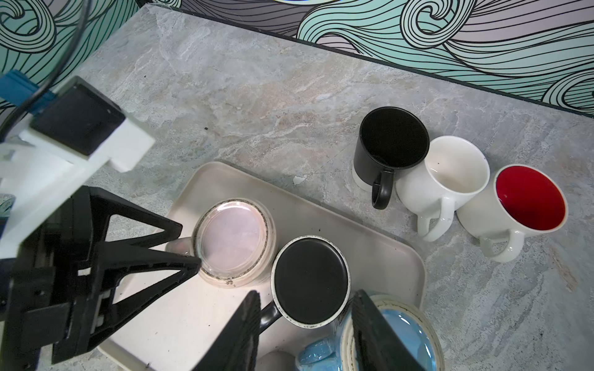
Vertical misalignment, gripper frame, to the tray at (165, 339): how much and which way, in inches? 7.8 in down in the wrist view.
What's the distance from the claw tips to the white mug at (440, 184), in inches? Close to 9.7 in.
The handle at (384, 181) is to the right of the end effector, true? (yes/no) Yes.
how far till the fingertips are even with the black mug at (393, 142)
(in inches) About 10.1 in, forward only.
How far left or right of the fingertips is the tray at (165, 339), in inches? 6.9 in left, approximately.
